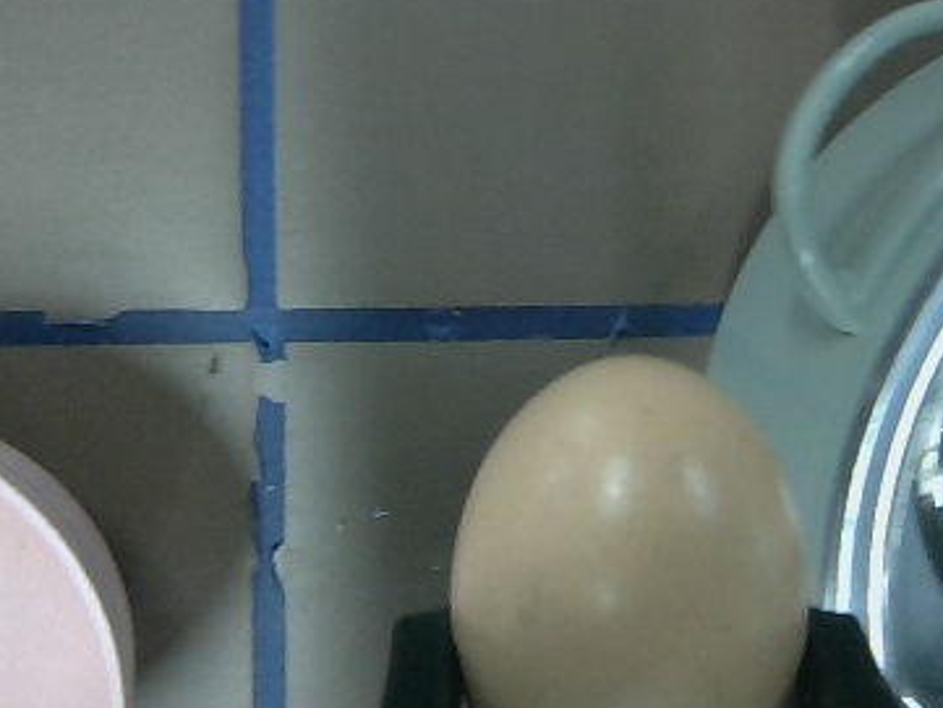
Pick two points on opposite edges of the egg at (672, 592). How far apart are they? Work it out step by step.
True span ≈ 4.3 cm
Edges: (454, 636), (803, 566)
Apparent span = √((803 - 454)² + (636 - 566)²) = 356 px
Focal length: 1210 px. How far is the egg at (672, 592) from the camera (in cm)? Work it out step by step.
Depth = focal length × true span / apparent span = 1210 × 4.3 / 356 = 14.6 cm
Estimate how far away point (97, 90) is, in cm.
34.6
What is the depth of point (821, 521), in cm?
23.8
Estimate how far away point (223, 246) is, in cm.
35.2
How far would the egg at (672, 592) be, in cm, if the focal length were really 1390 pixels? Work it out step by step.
Depth = focal length × true span / apparent span = 1390 × 4.3 / 356 = 16.8 cm
